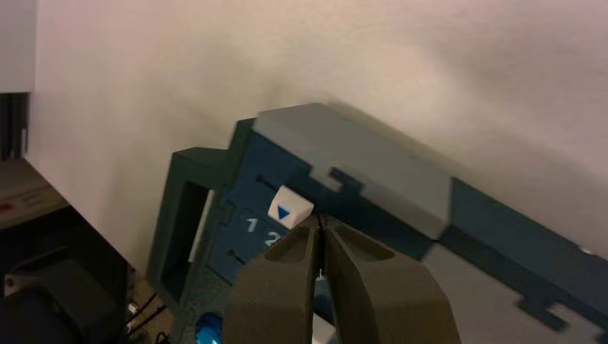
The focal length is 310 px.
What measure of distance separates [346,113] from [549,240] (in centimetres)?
13.8

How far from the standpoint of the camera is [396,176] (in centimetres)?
14.4

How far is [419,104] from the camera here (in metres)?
0.20

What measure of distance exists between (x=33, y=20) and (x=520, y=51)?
494 millimetres

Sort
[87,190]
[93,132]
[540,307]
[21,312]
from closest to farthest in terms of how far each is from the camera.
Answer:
[540,307] → [21,312] → [93,132] → [87,190]

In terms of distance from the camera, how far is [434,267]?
13.1 centimetres

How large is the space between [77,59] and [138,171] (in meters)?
0.15

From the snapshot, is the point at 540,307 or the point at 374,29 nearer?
the point at 540,307

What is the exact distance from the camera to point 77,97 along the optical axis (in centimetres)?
36.2

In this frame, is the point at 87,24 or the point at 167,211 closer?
the point at 167,211

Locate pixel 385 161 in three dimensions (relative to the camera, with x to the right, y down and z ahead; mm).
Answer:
(42, -4, 156)

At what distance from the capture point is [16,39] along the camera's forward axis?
0.36 metres

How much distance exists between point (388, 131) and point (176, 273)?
0.628 feet

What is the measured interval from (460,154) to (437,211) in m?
0.08

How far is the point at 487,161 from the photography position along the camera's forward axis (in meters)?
0.19

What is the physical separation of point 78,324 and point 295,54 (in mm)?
282

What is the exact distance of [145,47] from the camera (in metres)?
0.29

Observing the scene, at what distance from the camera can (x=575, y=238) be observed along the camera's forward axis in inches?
7.00

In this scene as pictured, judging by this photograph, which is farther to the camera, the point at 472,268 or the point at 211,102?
the point at 211,102

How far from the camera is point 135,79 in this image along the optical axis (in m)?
0.31

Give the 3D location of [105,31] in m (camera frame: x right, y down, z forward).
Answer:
(-0.204, -0.143, 0.313)

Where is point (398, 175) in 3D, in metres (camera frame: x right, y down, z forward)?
(0.046, 0.003, 0.146)

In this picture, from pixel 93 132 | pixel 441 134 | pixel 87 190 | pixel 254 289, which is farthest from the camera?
pixel 87 190
